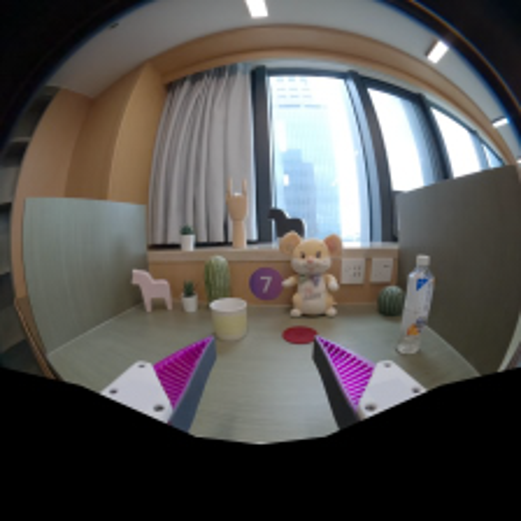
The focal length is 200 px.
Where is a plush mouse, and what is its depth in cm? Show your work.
Location: (310, 257)
Edges: (310, 240), (310, 312)
Span in pixels = 312 − 240 = 72 px
Actual span ≈ 21.4 cm
Depth = focal length × actual span / span in pixels = 200 × 21.4 / 72 = 59.4 cm
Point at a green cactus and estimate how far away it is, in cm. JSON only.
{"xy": [215, 268], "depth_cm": 63.1}
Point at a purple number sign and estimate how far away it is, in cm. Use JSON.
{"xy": [263, 282], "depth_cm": 70.4}
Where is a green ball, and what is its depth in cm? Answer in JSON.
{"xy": [391, 298], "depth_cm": 51.2}
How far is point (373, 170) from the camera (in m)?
1.103
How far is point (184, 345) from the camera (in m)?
0.434
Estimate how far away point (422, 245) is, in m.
0.461
